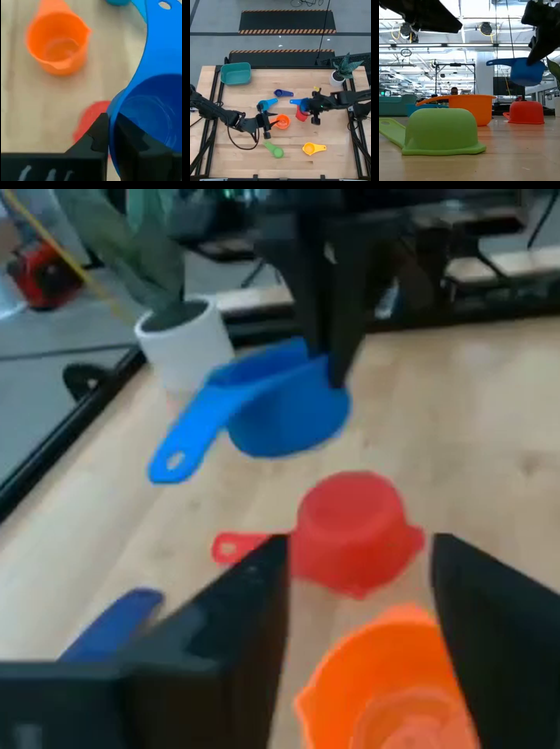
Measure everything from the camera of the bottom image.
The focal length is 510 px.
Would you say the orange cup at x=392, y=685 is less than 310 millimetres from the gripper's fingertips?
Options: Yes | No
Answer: Yes
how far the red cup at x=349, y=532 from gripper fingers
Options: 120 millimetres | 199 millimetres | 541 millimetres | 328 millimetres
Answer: 199 millimetres
